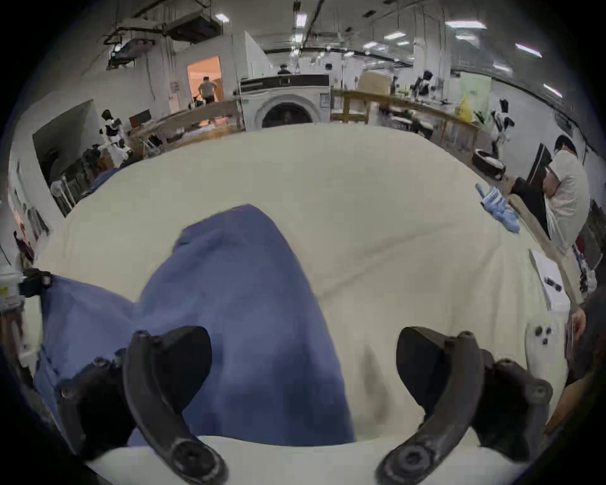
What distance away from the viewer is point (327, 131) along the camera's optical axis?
0.575 metres

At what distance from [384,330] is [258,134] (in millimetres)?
716

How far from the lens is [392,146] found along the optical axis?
1.558 feet

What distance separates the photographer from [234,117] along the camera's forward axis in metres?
1.142

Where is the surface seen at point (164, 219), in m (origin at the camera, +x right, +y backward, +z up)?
(-0.240, -0.250, 0.040)

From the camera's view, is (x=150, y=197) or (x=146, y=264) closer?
(x=146, y=264)

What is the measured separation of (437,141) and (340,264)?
4.445 meters

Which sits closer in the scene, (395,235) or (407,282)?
(407,282)

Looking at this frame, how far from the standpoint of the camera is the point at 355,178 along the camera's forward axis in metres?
0.309

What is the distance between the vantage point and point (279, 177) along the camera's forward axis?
0.318 metres

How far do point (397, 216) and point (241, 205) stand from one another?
233 mm

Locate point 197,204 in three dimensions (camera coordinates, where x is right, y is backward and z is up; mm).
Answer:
(-184, -272, 66)

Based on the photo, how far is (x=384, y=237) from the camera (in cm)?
20.7

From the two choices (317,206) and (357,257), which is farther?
(317,206)

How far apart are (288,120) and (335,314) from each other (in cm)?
126.9

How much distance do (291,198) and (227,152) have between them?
343 millimetres

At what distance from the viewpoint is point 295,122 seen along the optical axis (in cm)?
105.2

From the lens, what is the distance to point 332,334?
0.440 ft

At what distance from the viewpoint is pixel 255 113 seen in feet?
3.139

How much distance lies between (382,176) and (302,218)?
0.680ft

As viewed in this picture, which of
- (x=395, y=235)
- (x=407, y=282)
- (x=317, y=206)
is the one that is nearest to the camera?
(x=407, y=282)

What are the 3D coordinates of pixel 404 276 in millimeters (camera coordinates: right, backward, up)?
(108, -169, -36)

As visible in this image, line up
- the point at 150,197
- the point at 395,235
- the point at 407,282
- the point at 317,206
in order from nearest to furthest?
the point at 407,282 → the point at 395,235 → the point at 317,206 → the point at 150,197
